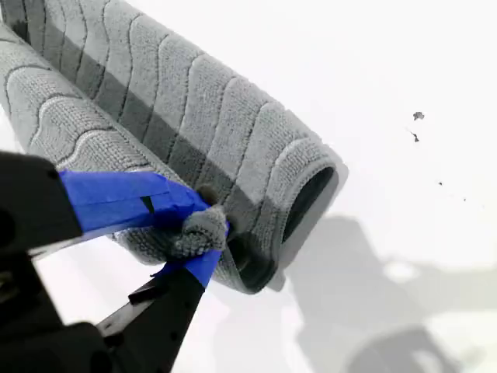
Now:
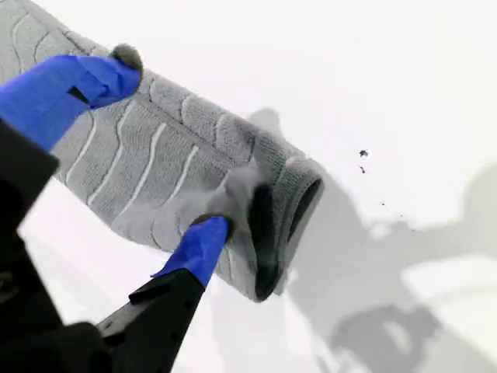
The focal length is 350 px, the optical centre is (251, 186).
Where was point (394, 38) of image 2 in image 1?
out of view
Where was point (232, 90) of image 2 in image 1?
[250, 42]
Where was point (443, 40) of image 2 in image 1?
out of view
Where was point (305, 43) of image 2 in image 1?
out of view
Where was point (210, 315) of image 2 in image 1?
[205, 308]
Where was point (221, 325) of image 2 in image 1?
[217, 321]
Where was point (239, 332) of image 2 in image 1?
[236, 332]
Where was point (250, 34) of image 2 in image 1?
out of view
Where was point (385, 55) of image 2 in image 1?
out of view
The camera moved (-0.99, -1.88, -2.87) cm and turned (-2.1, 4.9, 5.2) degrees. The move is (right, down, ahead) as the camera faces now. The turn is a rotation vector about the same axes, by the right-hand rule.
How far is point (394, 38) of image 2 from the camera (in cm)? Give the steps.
In image 1: out of view, so can't triangulate
Depth: about 15.1 cm
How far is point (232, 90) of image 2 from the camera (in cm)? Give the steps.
In image 1: (250, 42)
Lens distortion: small
Without the rotation = (250, 42) rotated by (2.1, -4.9, -5.2) degrees = (206, 28)
Disparity in y = 28 - 90 = -62 px
Pixels from centre = 28 - 186 = -158 px
Depth = (focal length * move down - pixels from centre * move ahead) / disparity = (350 * (-1.88) - (-158) * (-2.87)) / (-62) = (-658 - 453.46) / (-62) = -1111.46 / (-62) = 17.9 cm
